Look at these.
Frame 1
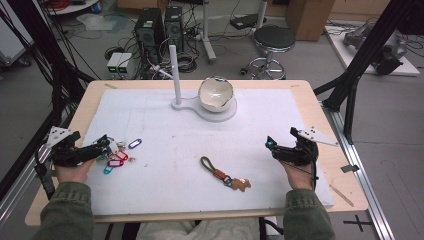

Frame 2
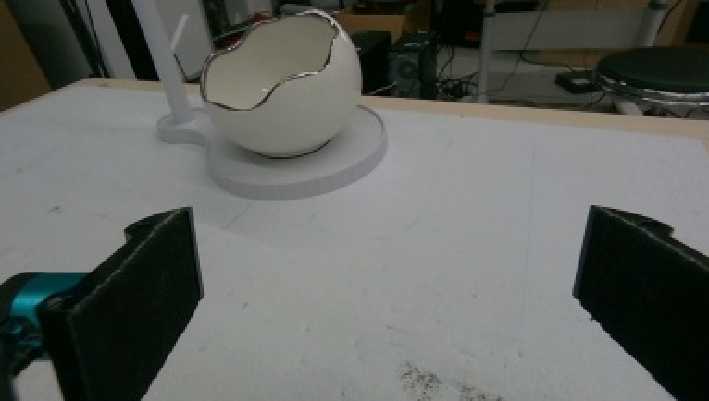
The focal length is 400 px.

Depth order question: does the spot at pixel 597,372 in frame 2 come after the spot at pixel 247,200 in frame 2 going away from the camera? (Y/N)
N
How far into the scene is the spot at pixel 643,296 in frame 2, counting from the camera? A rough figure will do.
8cm
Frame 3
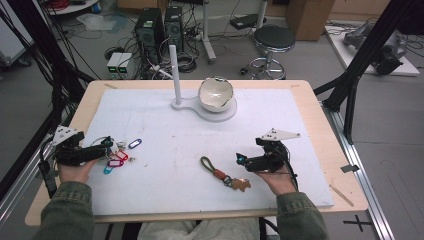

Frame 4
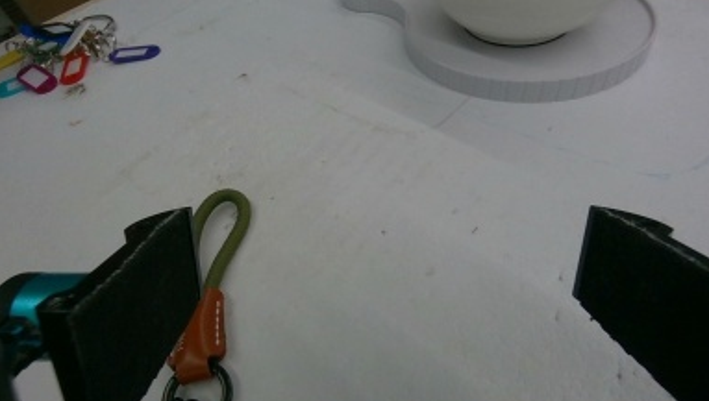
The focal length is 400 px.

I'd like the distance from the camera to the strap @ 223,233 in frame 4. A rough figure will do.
22cm
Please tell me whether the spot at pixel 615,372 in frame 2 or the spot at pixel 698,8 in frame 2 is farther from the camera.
the spot at pixel 698,8 in frame 2
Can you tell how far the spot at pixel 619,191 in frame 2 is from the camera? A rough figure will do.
29cm
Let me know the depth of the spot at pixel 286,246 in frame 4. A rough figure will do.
21cm
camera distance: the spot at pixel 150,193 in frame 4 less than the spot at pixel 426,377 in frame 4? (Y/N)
N
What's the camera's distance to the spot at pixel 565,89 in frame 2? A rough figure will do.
201cm
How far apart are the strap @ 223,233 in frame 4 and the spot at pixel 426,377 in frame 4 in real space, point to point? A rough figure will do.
13cm
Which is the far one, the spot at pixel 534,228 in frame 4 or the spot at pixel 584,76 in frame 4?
the spot at pixel 584,76 in frame 4
